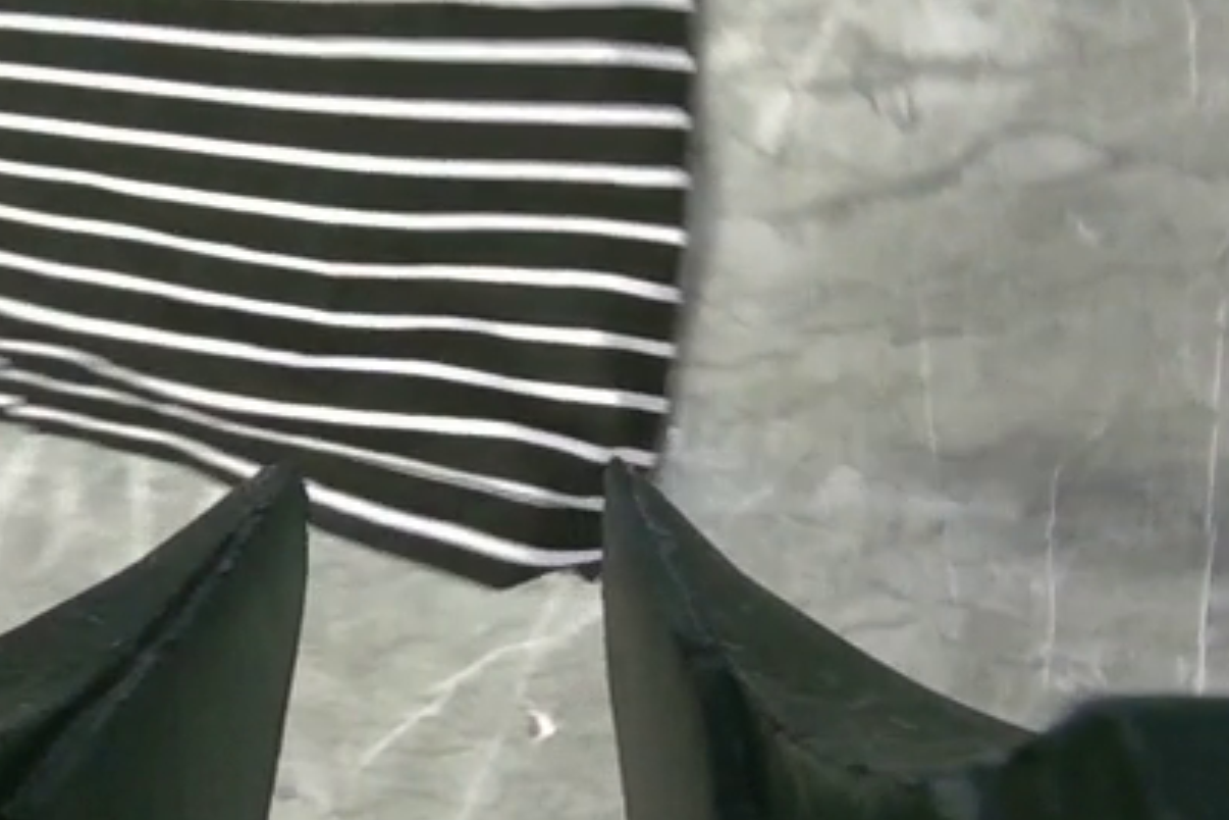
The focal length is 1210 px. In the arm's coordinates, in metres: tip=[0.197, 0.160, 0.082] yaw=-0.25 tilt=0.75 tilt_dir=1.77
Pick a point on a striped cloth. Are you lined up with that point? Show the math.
Striped cloth: at (123, 35)
Where the gripper would land if lowered straight down: (629, 366)
Error right in the picture ≈ -0.107 m
Error up in the picture ≈ 0.060 m
Picture right, in the arm's axes = (cos(yaw), sin(yaw)) = (cos(-0.25), sin(-0.25)) = (0.969, -0.247)
Picture up, in the arm's axes = (-sin(yaw), cos(yaw)) = (0.247, 0.969)
Move = error right × picture right + error up × picture up = -0.107 × (0.969, -0.247) + 0.060 × (0.247, 0.969) = (-0.089, 0.085) m
New position = tip + move = (0.197, 0.160) + (-0.089, 0.085) = (0.108, 0.245) m
Distance to move = √((-0.089)² + 0.085²) = 0.123 m
Lined up (within 0.02 m)? 0.123 ≥ 0.02, so no
